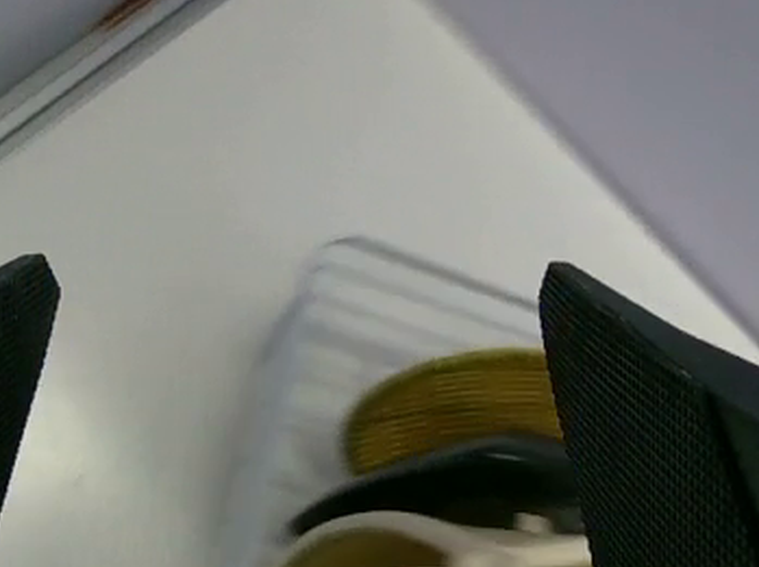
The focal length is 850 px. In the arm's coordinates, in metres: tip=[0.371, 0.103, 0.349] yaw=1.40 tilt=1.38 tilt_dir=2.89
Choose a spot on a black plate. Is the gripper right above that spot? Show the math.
Black plate: pixel (473, 476)
Going straight down, the gripper lands at: (59, 486)
Gap right in the image: about 0.135 m
Gap up in the image: about -0.006 m
Image right, in the arm's axes = (cos(yaw), sin(yaw)) = (cos(1.40), sin(1.40)) = (0.170, 0.985)
Image up, in the arm's axes = (-sin(yaw), cos(yaw)) = (-0.985, 0.170)
Move = gap right * image right + gap up * image up = 0.135 * (0.170, 0.985) + (-0.006) * (-0.985, 0.170) = (0.029, 0.132) m
Goal = tip + move = (0.371, 0.103) + (0.029, 0.132) = (0.400, 0.235) m
Distance to move = sqrt(0.029^2 + 0.132^2) = 0.135 m
Lined up (within 0.02 m)? 0.135 >= 0.02, so no
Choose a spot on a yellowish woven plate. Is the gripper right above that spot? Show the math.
Yellowish woven plate: pixel (462, 405)
Going straight down, the gripper lands at: (59, 486)
Gap right in the image: about 0.160 m
Gap up in the image: about 0.033 m
Image right, in the arm's axes = (cos(yaw), sin(yaw)) = (cos(1.40), sin(1.40)) = (0.170, 0.985)
Image up, in the arm's axes = (-sin(yaw), cos(yaw)) = (-0.985, 0.170)
Move = gap right * image right + gap up * image up = 0.160 * (0.170, 0.985) + 0.033 * (-0.985, 0.170) = (-0.005, 0.163) m
Goal = tip + move = (0.371, 0.103) + (-0.005, 0.163) = (0.366, 0.266) m
Distance to move = sqrt((-0.005)^2 + 0.163^2) = 0.163 m
Lined up (within 0.02 m)? 0.163 >= 0.02, so no
